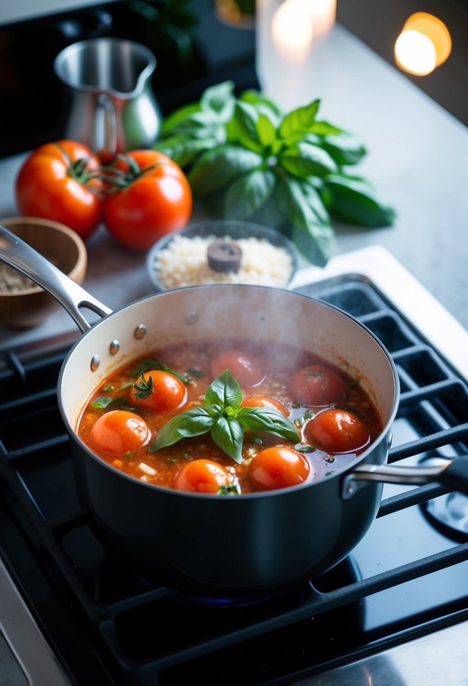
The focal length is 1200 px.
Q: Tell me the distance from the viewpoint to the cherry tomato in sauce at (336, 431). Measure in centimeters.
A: 75.3 cm
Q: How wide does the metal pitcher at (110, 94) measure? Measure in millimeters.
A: 105 mm
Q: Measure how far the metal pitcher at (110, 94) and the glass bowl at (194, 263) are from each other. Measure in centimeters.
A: 18.3 cm
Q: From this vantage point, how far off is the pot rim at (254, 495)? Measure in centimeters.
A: 65.0 cm
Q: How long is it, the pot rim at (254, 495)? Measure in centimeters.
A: 18.8 cm
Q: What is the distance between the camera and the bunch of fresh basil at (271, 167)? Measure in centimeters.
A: 105.1 cm
